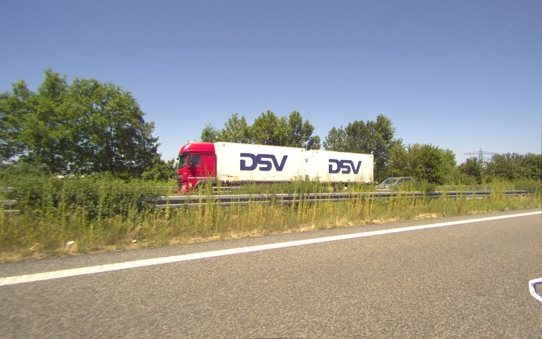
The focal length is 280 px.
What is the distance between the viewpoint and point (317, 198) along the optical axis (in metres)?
9.14

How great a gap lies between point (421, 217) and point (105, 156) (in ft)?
86.2

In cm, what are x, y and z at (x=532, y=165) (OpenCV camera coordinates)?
(7101, -148, 7603)

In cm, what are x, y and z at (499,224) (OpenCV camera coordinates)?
(702, 157, 861)

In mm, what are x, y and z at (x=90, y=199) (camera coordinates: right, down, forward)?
(-3999, 580, 6081)

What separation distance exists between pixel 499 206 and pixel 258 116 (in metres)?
25.8

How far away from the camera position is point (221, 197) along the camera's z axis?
780 centimetres

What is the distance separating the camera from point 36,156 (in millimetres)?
23183

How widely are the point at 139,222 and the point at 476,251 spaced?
698 centimetres

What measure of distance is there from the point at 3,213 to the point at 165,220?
9.61ft

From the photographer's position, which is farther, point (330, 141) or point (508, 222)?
point (330, 141)

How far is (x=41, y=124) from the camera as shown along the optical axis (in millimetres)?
22404

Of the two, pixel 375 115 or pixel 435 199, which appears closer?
pixel 435 199

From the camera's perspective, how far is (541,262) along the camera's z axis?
16.3 ft

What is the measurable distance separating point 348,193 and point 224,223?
5.06 meters

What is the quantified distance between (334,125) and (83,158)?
30945 mm

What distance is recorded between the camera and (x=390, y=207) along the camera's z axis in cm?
1072

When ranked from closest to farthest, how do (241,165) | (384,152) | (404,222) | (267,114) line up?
1. (404,222)
2. (241,165)
3. (267,114)
4. (384,152)

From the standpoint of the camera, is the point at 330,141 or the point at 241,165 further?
the point at 330,141

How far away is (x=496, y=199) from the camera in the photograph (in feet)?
44.3

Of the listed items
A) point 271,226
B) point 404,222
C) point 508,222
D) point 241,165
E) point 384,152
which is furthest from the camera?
point 384,152

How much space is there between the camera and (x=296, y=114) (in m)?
35.1

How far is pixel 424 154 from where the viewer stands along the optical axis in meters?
51.4
